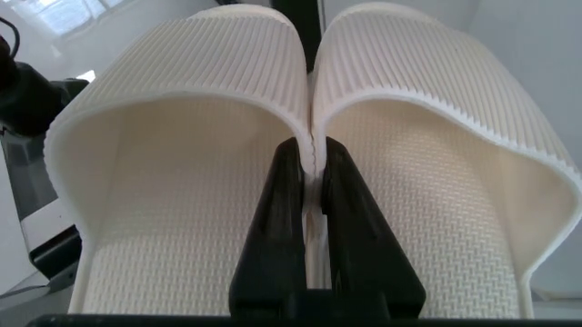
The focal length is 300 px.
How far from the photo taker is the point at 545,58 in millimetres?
399

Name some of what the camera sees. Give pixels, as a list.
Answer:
- white slippers (182, 182)
